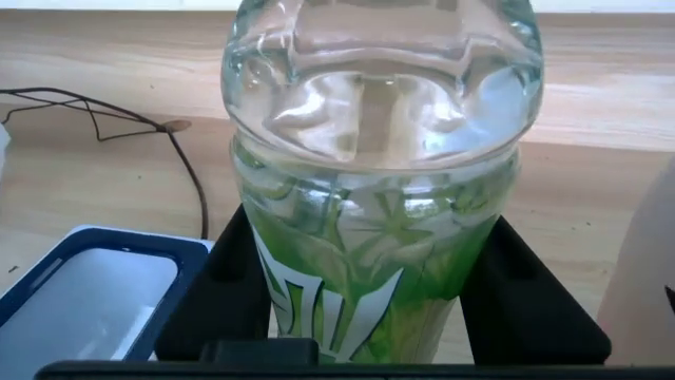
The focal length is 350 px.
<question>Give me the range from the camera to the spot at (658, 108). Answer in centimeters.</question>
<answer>39.3</answer>
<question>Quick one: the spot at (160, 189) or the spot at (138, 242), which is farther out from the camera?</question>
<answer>spot at (160, 189)</answer>
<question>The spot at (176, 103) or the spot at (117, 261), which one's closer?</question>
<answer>spot at (117, 261)</answer>
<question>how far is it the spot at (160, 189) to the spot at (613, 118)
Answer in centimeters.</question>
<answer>53.1</answer>
